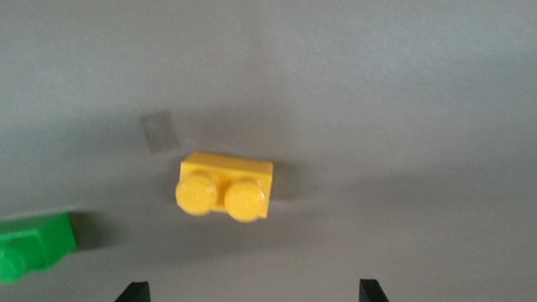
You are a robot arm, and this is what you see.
- the yellow block vert. offset from the gripper's centerline, wrist cam: 3.4 centimetres up
- sideways alignment to the green brick: 15.8 centimetres to the left
- axial distance tip to the yellow block: 7.9 centimetres
- the yellow block left/right from fingers: 2.6 centimetres to the left
